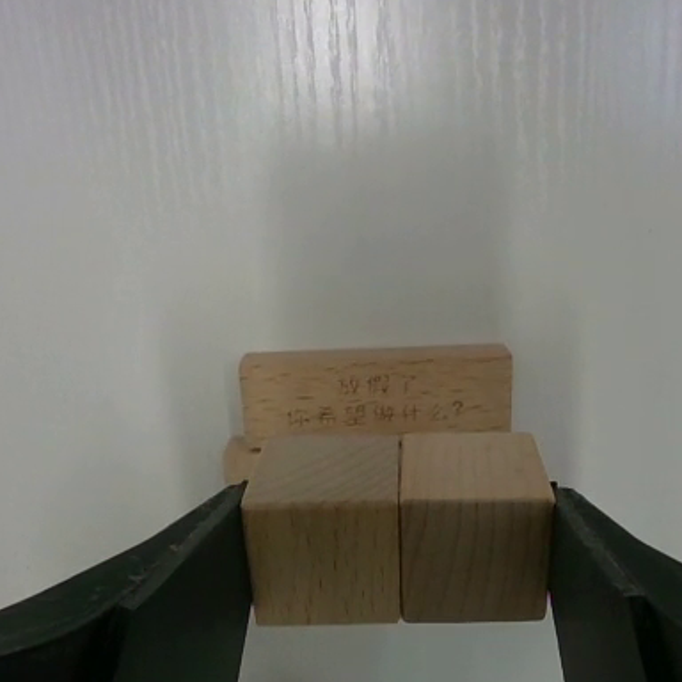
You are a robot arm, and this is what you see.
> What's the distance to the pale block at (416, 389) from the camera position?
0.192 metres
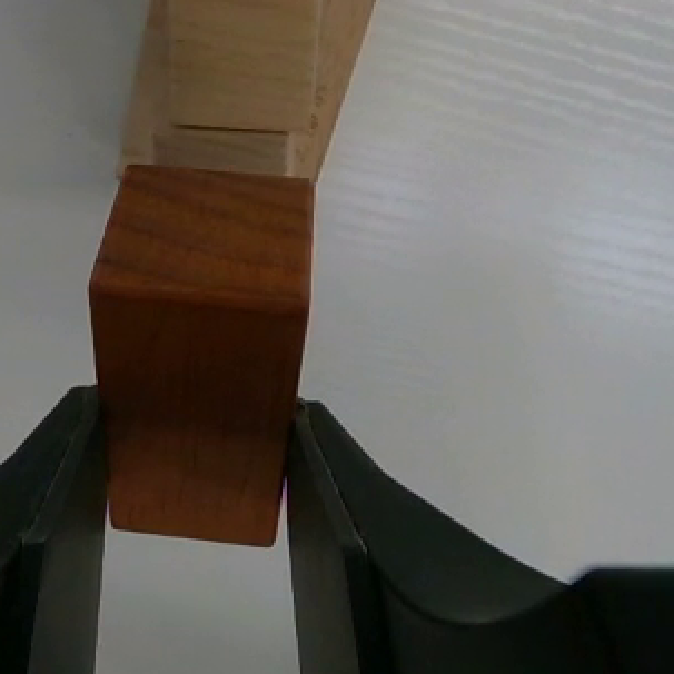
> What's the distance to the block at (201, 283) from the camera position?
0.116 metres
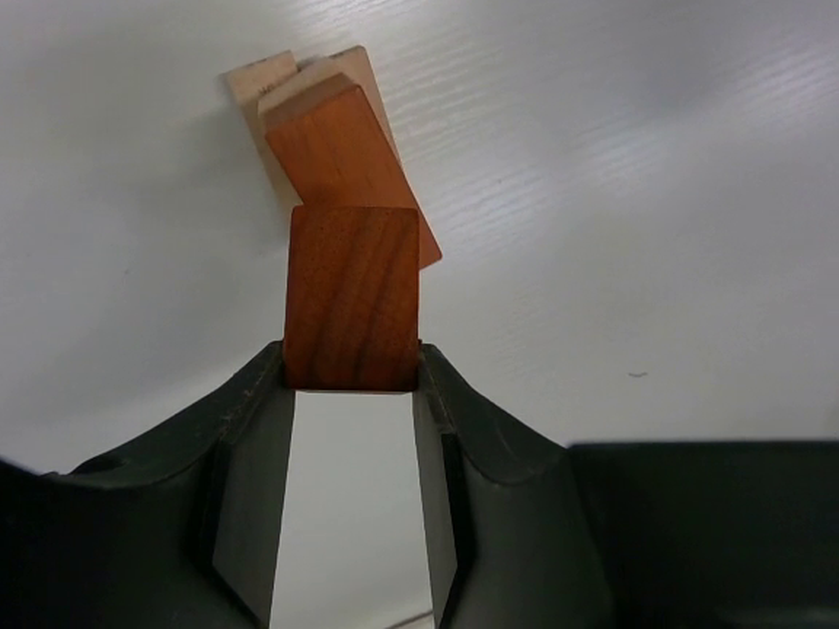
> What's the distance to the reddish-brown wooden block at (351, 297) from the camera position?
0.126 metres
